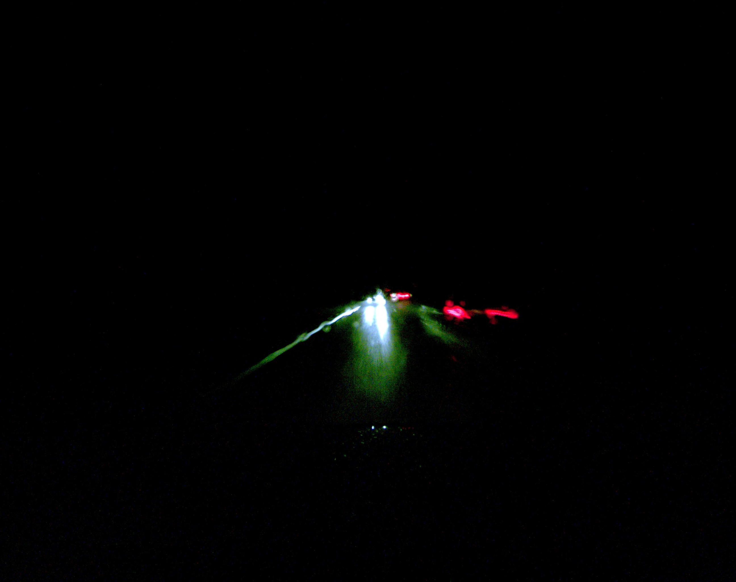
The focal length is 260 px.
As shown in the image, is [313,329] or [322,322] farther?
[322,322]

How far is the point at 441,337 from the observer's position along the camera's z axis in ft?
29.4

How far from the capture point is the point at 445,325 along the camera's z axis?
8.00 m

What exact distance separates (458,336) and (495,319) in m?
1.30

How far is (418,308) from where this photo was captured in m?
25.6

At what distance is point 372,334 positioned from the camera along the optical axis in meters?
10.3

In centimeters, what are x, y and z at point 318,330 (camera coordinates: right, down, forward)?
(-223, 159, 1127)

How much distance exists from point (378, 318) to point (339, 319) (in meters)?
2.57

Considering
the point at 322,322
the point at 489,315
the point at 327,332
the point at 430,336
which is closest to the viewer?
the point at 489,315

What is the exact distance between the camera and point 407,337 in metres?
9.50

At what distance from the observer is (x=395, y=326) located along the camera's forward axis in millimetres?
12345

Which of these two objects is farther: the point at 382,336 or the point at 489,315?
the point at 382,336

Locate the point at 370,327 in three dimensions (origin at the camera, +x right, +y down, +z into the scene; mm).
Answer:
(51, 1585, 12317)

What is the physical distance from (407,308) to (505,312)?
60.9 feet

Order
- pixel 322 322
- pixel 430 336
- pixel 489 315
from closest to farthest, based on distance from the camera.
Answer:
pixel 489 315
pixel 430 336
pixel 322 322

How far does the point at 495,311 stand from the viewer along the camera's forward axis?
621 cm

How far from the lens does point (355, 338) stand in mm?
9583

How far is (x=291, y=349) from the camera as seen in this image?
7.73 metres

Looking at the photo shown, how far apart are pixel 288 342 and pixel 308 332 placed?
2059 millimetres

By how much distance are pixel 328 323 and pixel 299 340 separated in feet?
14.8

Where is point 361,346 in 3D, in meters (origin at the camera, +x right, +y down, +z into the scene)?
(-0.25, 1.64, 8.08)

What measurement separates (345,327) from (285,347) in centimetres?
522

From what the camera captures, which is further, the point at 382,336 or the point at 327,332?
the point at 327,332
